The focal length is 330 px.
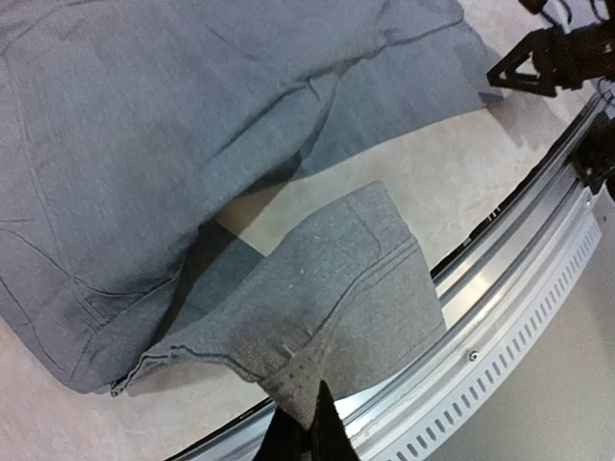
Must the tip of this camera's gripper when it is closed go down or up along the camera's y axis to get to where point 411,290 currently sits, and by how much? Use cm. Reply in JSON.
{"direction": "up", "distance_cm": 2.9}

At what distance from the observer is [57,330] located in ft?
0.574

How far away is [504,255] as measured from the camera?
0.925ft

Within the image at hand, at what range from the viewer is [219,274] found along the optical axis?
9.43 inches

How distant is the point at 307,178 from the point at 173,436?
9.36 inches

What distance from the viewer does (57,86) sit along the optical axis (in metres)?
0.243

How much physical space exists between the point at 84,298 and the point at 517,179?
0.415 metres

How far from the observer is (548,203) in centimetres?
30.8

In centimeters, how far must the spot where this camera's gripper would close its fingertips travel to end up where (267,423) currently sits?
13.2

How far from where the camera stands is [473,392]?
0.246m

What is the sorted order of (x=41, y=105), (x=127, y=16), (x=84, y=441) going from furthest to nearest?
1. (x=127, y=16)
2. (x=41, y=105)
3. (x=84, y=441)

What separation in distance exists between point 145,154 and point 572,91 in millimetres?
600

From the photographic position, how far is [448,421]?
23.7 cm

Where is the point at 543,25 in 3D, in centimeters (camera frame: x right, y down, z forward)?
(43.7, -36.7, 40.9)

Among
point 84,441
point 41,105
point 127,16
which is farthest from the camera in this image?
point 127,16

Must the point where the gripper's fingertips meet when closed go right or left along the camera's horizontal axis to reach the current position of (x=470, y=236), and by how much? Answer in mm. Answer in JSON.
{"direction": "right", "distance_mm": 155}

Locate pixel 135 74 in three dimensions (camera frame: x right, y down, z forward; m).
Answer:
(-0.161, -0.144, 0.259)

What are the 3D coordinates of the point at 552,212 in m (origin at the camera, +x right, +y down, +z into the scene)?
(0.287, -0.015, 0.306)

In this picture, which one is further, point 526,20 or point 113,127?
point 526,20

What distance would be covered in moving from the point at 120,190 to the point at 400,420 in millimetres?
293

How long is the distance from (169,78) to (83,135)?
9.5 cm

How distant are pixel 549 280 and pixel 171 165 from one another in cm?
38.8

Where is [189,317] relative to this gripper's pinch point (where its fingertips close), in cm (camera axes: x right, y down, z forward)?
(-8.7, 1.6, 13.5)

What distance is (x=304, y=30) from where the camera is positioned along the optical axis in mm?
274

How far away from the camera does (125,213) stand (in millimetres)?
223

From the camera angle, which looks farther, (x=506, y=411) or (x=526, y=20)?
(x=526, y=20)
